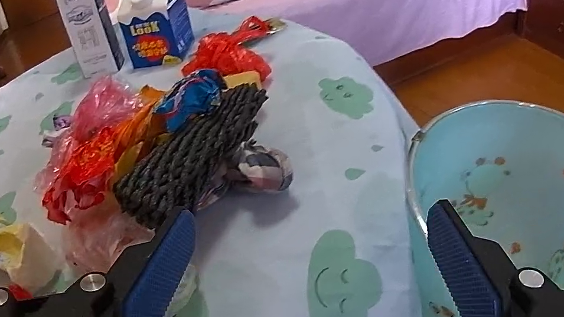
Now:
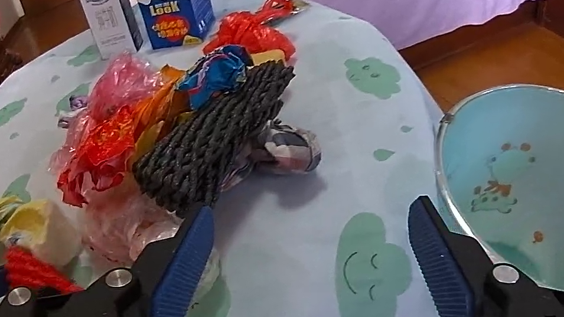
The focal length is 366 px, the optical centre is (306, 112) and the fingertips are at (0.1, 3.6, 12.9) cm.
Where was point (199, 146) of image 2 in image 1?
[175, 167]
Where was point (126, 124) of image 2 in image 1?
[107, 145]
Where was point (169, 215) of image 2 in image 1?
[149, 232]
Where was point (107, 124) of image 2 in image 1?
[89, 145]
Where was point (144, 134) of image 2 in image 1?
[125, 155]
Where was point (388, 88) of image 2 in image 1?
[361, 108]
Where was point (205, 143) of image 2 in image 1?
[181, 164]
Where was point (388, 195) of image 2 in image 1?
[359, 213]
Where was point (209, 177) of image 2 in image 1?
[186, 197]
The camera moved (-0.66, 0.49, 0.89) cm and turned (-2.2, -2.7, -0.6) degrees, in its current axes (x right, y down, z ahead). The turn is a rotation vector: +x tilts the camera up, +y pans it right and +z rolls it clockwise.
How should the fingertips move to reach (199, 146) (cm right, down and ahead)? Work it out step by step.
Match in image 1: (175, 167)
Lens distortion: small
With the camera's turn undone = (175, 167) rotated by (2.2, 2.7, 0.6) degrees = (194, 151)
Disparity in x = 194 − 199 = -5 px, too small to triangulate
Depth ≈ 18.6 cm
Right of the camera ≈ -5.6 cm
Down from the camera ≈ 1.7 cm
From the fingertips = (right, down, depth) − fingertips = (-5.6, 1.7, 18.6) − (0.1, 3.6, 12.9) = (-5.7, -1.9, 5.7) cm
Between the fingers? no
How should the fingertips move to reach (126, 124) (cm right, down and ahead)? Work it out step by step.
Match in image 1: (107, 145)
Lens distortion: too large to triangulate
Depth ≈ 19.8 cm
Right of the camera ≈ -10.6 cm
Down from the camera ≈ 0.7 cm
From the fingertips = (right, down, depth) − fingertips = (-10.6, 0.7, 19.8) − (0.1, 3.6, 12.9) = (-10.7, -2.9, 6.9) cm
Between the fingers? no
